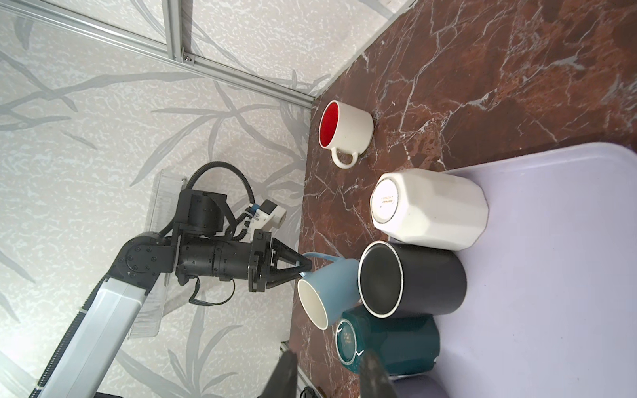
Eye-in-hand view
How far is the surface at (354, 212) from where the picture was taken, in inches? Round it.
22
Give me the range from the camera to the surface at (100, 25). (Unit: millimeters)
671
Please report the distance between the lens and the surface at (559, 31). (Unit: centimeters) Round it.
26
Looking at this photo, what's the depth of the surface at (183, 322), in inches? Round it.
28
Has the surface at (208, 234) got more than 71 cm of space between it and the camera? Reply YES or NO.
NO
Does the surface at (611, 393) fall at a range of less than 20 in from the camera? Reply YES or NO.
YES
